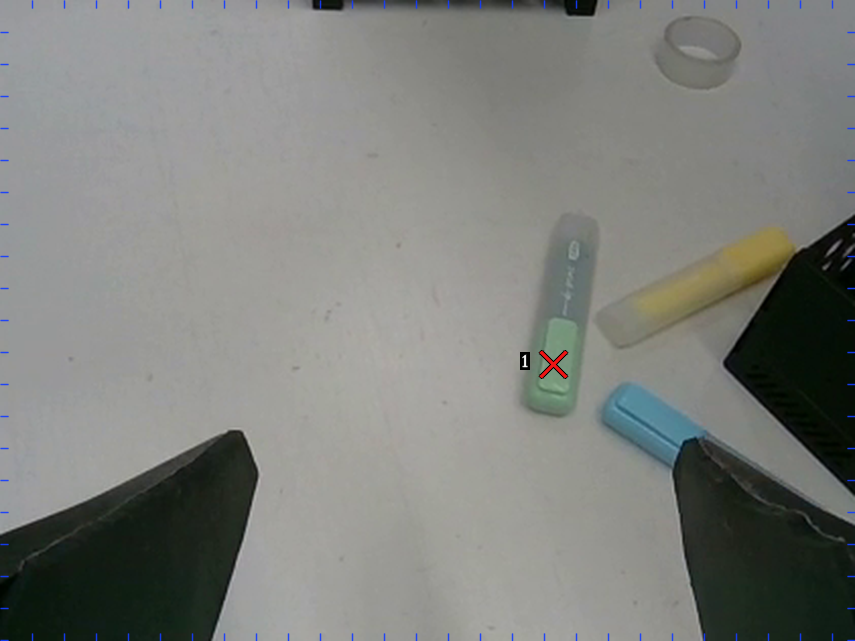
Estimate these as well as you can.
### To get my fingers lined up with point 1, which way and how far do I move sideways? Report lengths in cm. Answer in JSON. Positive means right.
{"right_cm": 3.2}

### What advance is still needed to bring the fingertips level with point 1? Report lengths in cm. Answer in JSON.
{"result_cm": 15.6}

